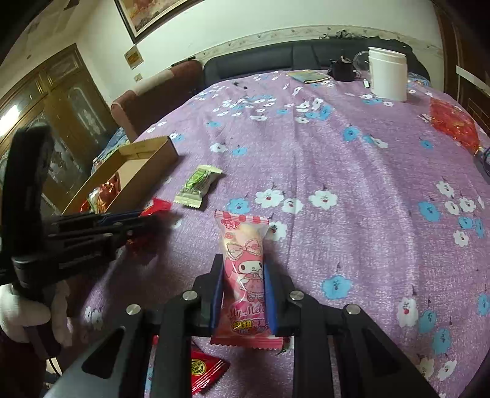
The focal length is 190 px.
Which direction on screen, down or up, brings the pink packet located at (242, 325) to the green packet located at (191, 195)? up
If a person carried the pink packet located at (242, 325) to the green packet located at (191, 195), would they be moving it farther from the camera or closer to the camera? farther
Can you confirm whether the green packet located at (191, 195) is narrower than 10mm? no
